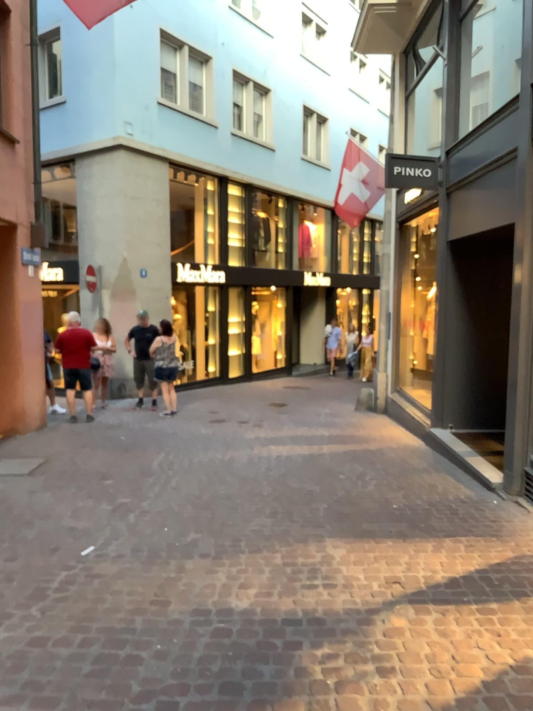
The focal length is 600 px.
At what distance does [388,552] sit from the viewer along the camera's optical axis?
3.68 metres

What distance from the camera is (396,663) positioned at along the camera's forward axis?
2410 mm

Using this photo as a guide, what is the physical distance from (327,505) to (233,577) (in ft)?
5.20

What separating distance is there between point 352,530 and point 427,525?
544mm

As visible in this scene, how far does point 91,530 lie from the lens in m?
4.11

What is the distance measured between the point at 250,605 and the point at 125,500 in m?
2.19

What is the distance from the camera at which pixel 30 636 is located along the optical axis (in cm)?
265

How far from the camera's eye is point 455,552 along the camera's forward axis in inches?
144

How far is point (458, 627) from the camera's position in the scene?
8.89 feet

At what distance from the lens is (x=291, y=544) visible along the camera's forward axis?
387cm

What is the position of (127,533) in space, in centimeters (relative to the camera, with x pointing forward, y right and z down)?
(407, -93, 126)

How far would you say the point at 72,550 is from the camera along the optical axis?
3.73 m

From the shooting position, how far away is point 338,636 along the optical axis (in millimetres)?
2643

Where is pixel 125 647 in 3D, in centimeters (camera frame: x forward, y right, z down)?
(256, -60, 128)

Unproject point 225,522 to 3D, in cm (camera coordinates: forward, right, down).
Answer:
(436, -29, 126)
